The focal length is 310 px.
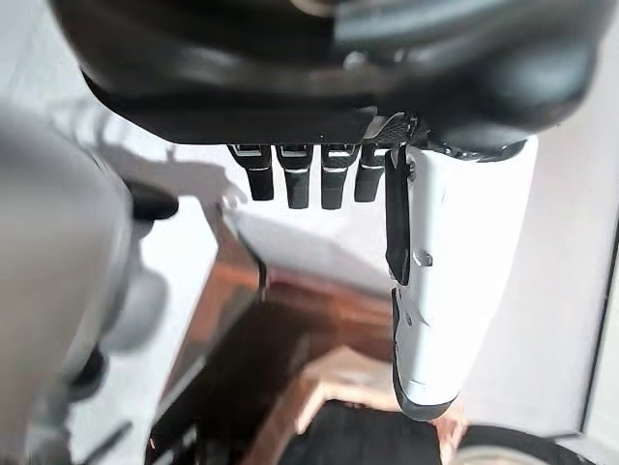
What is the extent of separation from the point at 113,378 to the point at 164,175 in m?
0.373

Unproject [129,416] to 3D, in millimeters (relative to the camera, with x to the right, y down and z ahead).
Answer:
(-344, 343, 571)

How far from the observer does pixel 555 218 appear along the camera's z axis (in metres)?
1.190

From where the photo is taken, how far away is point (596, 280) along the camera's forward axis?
51.83 inches

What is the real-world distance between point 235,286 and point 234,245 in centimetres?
8.4

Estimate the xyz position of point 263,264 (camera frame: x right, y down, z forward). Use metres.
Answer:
(-0.119, 0.082, 0.681)

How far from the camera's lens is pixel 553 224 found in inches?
46.75

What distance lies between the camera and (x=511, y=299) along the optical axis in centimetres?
112.2

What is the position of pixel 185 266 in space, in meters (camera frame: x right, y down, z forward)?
(-0.255, 0.076, 0.603)

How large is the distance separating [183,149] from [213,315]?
0.327 metres

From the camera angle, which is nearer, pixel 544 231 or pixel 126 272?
pixel 126 272

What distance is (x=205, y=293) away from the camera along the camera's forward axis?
62.4 cm

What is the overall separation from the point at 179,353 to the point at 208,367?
0.067 m

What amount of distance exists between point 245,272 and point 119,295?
22.5cm

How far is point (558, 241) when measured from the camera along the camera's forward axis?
3.958 ft

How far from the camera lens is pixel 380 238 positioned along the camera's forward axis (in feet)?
2.759

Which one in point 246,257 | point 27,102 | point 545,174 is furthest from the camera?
point 545,174

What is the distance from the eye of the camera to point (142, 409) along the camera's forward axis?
0.580m

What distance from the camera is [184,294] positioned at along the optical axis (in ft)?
1.986

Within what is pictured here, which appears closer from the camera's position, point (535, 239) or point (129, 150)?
point (129, 150)

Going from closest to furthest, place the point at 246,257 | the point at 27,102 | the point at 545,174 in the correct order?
the point at 27,102, the point at 246,257, the point at 545,174

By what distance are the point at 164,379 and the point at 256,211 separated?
1.204 feet

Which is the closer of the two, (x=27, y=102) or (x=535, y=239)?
(x=27, y=102)
